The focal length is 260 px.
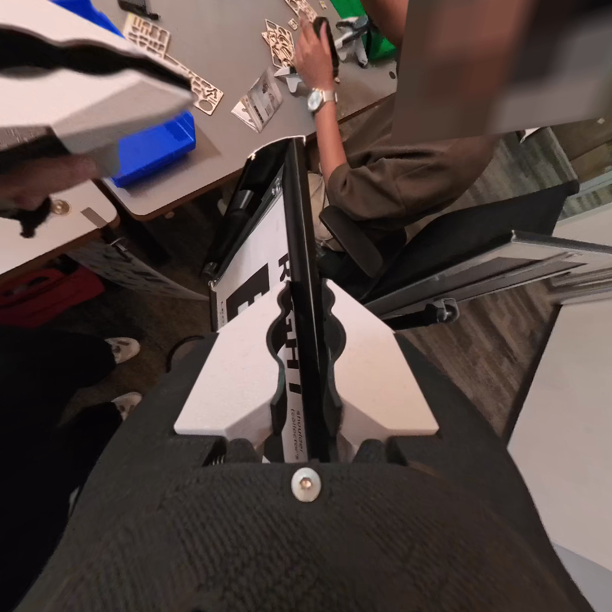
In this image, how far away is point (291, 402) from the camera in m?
0.153

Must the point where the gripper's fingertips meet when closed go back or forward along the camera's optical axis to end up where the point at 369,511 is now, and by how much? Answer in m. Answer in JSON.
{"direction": "back", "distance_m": 0.106}

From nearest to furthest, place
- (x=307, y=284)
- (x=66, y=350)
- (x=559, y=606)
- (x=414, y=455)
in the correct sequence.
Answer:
1. (x=559, y=606)
2. (x=414, y=455)
3. (x=307, y=284)
4. (x=66, y=350)

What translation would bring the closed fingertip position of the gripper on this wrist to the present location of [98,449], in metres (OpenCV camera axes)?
(-0.511, 0.367, 0.478)

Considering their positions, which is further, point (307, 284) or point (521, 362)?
point (521, 362)

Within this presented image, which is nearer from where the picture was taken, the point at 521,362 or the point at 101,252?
the point at 101,252

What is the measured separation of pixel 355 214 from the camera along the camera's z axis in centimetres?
71.2

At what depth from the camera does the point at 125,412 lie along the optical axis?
0.996m

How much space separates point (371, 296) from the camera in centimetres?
35.6

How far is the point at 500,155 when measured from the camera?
2.764 metres

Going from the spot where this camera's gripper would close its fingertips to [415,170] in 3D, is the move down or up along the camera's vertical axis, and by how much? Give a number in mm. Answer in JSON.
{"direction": "up", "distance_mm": 301}

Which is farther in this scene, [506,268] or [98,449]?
[98,449]

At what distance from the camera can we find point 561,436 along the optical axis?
177.5 cm

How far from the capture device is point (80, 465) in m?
0.521

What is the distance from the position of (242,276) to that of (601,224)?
12.249 ft

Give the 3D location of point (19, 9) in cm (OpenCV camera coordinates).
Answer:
(-11.7, -12.1, 10.5)

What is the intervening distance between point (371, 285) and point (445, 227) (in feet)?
1.109

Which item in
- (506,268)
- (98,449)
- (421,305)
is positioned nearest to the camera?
(506,268)

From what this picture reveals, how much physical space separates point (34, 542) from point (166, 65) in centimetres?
56.8

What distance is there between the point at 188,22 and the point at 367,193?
691 millimetres

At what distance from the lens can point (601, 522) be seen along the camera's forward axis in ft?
4.437

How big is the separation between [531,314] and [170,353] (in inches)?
123.11

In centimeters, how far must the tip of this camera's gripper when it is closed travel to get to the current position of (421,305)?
33.5

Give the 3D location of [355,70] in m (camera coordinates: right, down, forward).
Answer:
(0.186, -0.885, 0.964)

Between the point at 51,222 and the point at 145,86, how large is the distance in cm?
54.8

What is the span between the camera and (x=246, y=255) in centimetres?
22.2

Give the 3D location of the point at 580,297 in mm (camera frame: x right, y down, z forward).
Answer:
(2678, -86, 2507)
